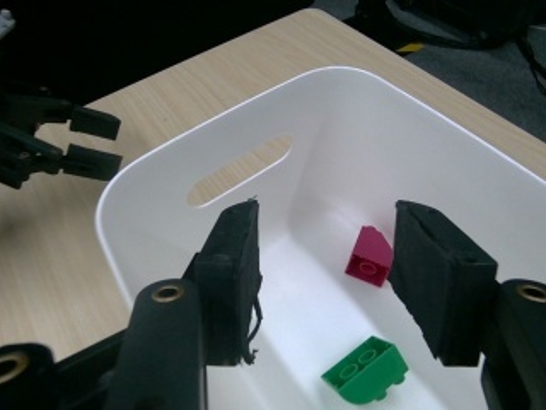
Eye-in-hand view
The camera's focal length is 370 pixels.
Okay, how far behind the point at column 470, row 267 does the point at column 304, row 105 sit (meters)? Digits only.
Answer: 0.177
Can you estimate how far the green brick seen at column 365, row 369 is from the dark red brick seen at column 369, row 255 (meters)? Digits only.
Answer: 0.080
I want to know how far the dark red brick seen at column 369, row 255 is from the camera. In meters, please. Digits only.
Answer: 0.275
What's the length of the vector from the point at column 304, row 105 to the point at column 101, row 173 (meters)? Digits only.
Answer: 0.176
